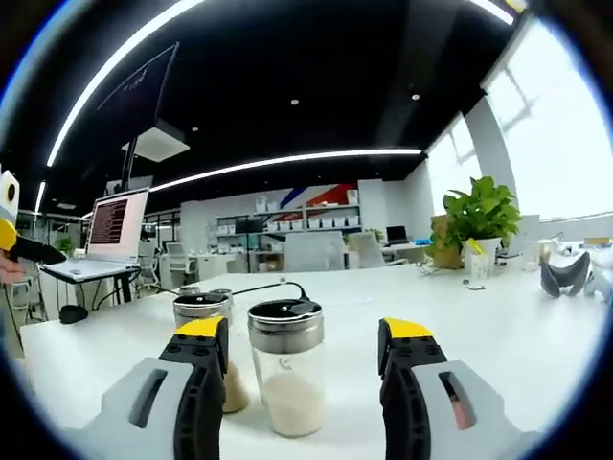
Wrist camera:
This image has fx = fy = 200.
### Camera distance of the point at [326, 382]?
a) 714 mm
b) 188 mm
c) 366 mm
b

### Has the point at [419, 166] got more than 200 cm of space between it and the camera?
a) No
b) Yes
b

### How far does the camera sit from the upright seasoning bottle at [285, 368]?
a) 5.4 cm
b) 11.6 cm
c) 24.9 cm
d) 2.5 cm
b

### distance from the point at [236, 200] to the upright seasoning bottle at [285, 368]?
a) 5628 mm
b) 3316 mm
a

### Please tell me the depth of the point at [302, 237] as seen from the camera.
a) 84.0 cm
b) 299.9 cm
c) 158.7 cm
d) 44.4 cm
c

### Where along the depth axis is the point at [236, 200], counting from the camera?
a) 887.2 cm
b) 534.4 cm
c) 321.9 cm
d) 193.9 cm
b

